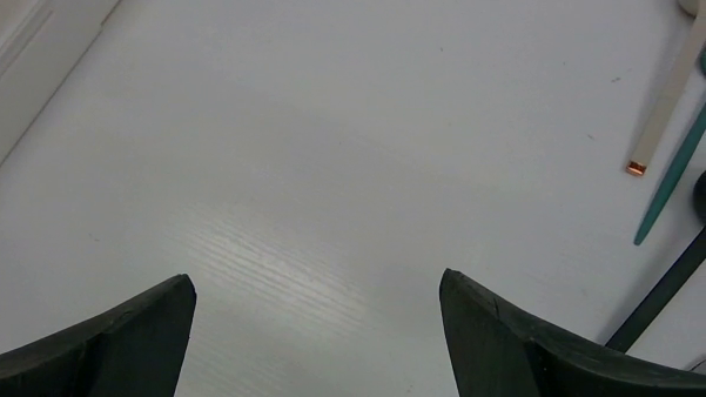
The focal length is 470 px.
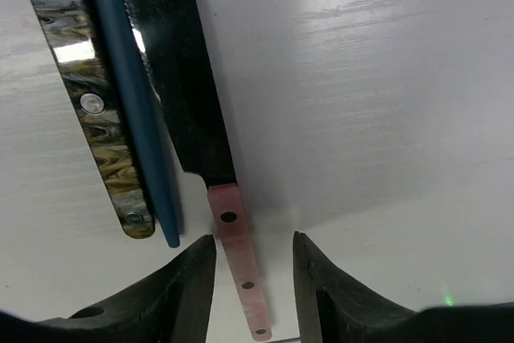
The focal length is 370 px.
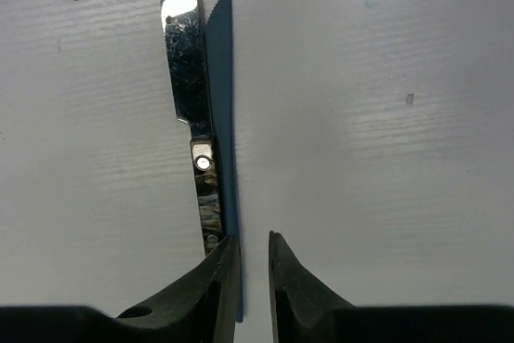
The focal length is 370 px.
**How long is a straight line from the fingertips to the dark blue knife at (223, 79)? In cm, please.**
Approx. 7.8 centimeters

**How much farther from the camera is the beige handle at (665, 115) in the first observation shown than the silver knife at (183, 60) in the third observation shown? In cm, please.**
14.0 centimeters

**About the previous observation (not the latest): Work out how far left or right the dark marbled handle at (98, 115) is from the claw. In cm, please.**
Left: 4.3 centimeters

